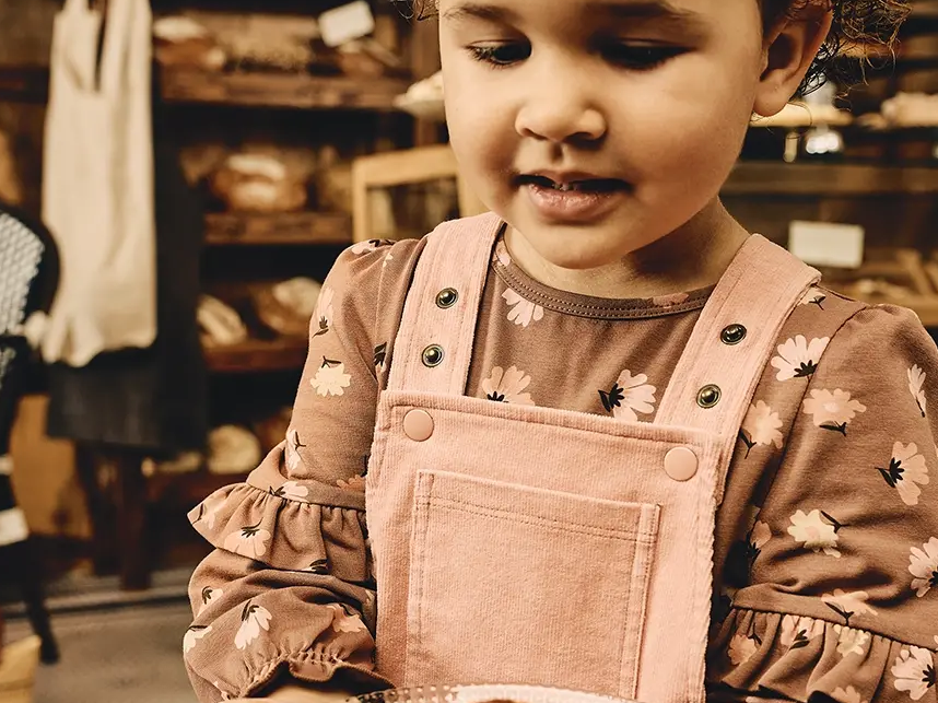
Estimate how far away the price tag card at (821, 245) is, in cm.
248.2
